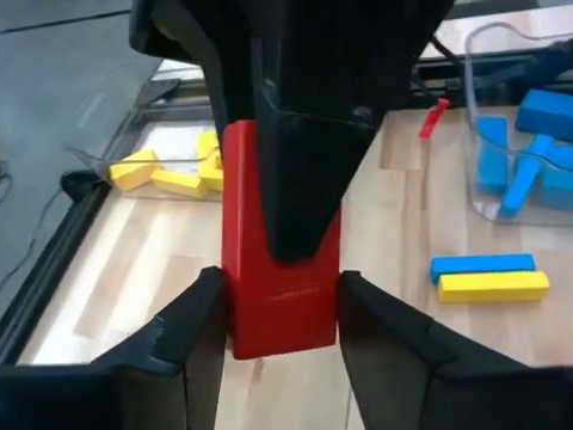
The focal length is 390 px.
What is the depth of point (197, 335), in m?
0.07
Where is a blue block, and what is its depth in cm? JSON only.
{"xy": [558, 115], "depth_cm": 37.5}
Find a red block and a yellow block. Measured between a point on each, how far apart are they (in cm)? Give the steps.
Red block: at (282, 293), depth ≈ 9.7 cm
Yellow block: at (507, 286), depth ≈ 30.4 cm
Offset in the image plane ≈ 20.2 cm
Depth offset = 30.4 - 9.7 = 20.7 cm
Total distance = √(offset in the image plane² + depth offset²) = √(20.2² + 20.7²) = 28.9 cm
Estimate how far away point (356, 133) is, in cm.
8.8
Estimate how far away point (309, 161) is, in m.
0.09
